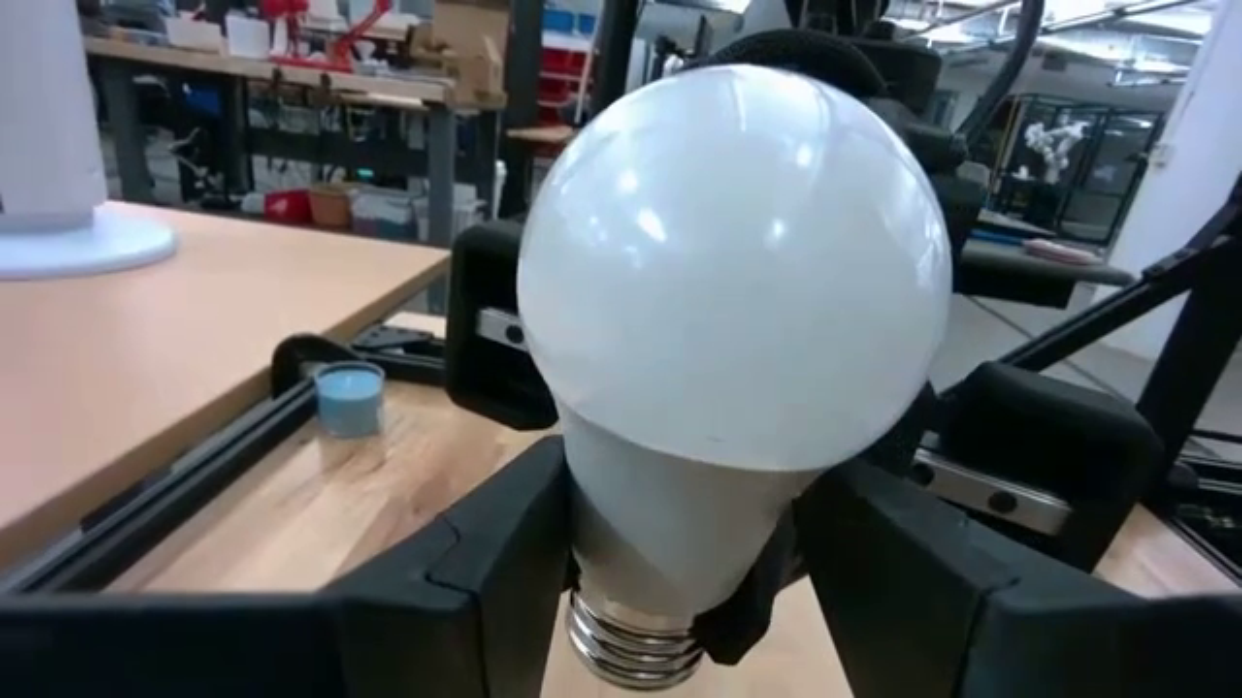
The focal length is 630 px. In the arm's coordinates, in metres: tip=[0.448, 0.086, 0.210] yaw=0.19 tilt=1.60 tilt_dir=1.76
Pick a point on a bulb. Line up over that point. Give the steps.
Bulb: at (734, 284)
Going straight down, the gripper lands: below the picture
Offset right in the picture ~ -0.003 m
Offset up in the picture ~ -0.032 m (as if seen from straight overhead; perspective puts the point's pixel above the landing spot)
Picture right, in the arm's axes = (cos(yaw), sin(yaw)) = (cos(0.19), sin(0.19)) = (0.982, 0.189)
Picture up, in the arm's axes = (-sin(yaw), cos(yaw)) = (-0.189, 0.982)
Move = offset right * picture right + offset up * picture up = -0.003 * (0.982, 0.189) + (-0.032) * (-0.189, 0.982) = (0.003, -0.032) m
New position = tip + move = (0.448, 0.086) + (0.003, -0.032) = (0.451, 0.054) m
Length of the move = sqrt(0.003**2 + (-0.032)**2) = 0.032 m
Lined up before the move (within 0.02 m)? 0.032 >= 0.02, so no
